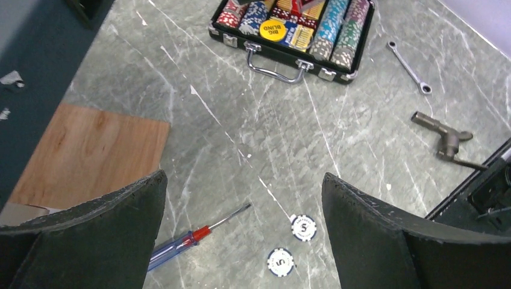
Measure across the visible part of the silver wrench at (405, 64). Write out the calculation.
True span ≈ 13.8 cm
Edge pixels: (388, 42), (429, 94)
Span in the image = √((429 − 388)² + (94 − 42)²) = 66 px
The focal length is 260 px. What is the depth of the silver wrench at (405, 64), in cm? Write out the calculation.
Depth = focal length × true span ÷ span in the image = 260 × 13.8 ÷ 66 = 54.4 cm
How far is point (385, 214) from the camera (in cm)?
8.6
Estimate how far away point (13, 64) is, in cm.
12.5
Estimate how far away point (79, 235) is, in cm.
7.4
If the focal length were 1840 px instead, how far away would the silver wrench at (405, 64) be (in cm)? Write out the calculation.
Depth = focal length × true span ÷ span in the image = 1840 × 13.8 ÷ 66 = 384.7 cm
